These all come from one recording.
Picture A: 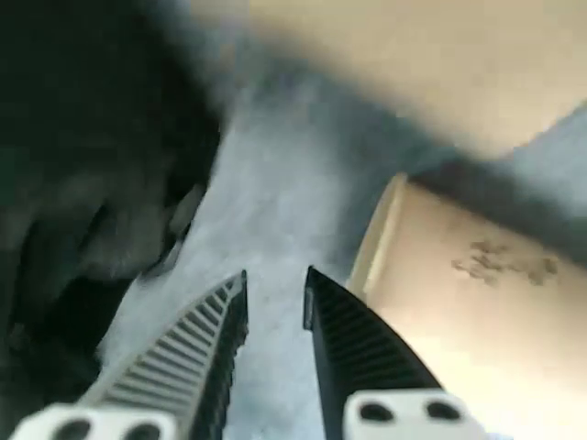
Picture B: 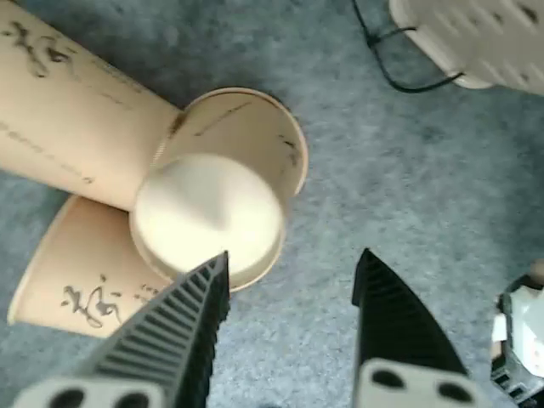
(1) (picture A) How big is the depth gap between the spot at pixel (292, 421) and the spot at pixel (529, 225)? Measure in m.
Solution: 0.070
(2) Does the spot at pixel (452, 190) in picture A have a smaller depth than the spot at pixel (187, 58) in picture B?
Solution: yes
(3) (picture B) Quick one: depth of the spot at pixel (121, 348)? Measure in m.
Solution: 0.086
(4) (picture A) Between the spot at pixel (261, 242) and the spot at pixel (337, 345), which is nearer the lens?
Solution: spot at pixel (337, 345)
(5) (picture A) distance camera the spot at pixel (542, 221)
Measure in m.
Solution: 0.152
